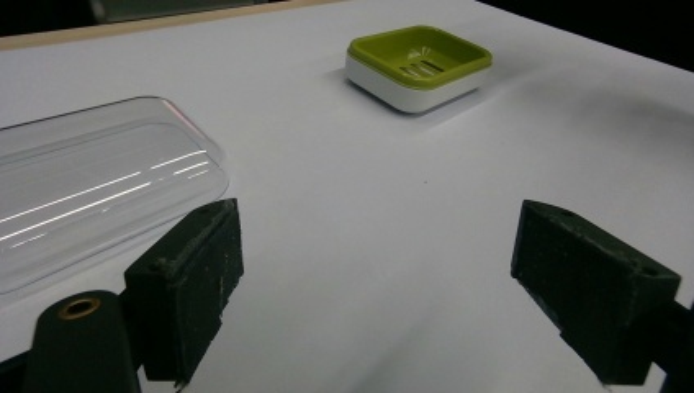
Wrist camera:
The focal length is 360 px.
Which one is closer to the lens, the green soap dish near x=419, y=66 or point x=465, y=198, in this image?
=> Looks like point x=465, y=198.
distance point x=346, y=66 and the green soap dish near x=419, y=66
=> Around 9.1 cm, point to point.
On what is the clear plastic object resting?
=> On the white surface.
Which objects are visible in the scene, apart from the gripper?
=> A green and white square dish and a clear plastic tray-like object are visible on a white surface.
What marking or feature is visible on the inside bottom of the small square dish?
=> The inside bottom of the dish has a set of narrow parallel slots.
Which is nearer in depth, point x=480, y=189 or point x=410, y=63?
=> Closer: point x=480, y=189
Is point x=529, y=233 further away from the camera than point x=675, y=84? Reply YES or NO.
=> NO
